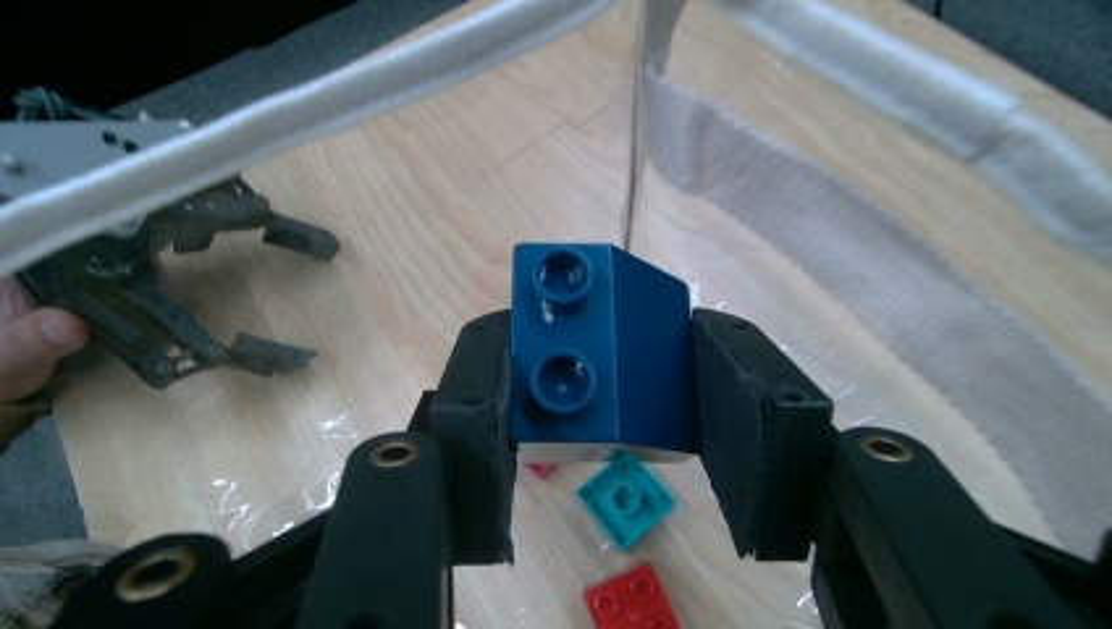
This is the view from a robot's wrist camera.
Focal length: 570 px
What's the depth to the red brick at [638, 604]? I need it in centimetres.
Depth: 23.1 cm.
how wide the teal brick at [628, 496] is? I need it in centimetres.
Around 3.3 cm across.
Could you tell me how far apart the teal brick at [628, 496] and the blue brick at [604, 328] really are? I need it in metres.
approx 0.179 m
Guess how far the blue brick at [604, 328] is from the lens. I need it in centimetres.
It's 9.1 cm away.
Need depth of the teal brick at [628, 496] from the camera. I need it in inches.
It's roughly 9.8 in from the lens.
